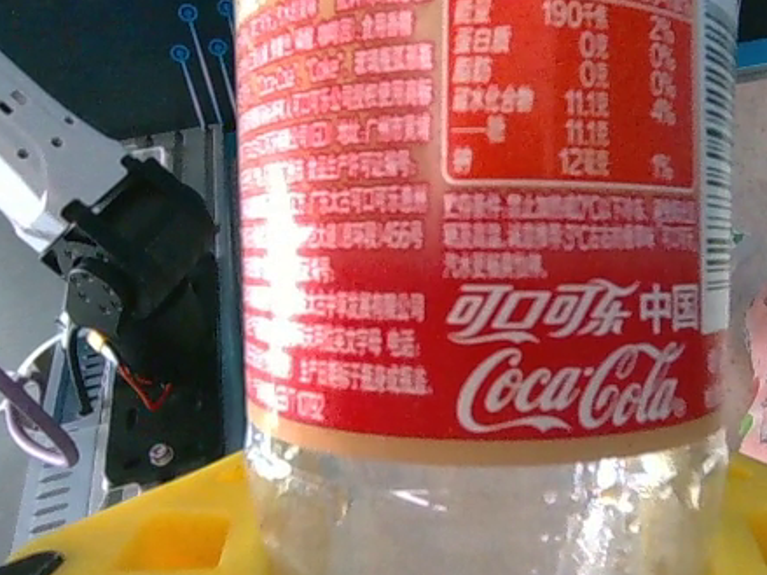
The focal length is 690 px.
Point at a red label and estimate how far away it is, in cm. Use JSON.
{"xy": [470, 165], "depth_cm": 5.5}
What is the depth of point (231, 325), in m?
0.51
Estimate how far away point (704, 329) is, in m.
0.06
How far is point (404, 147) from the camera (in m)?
0.06
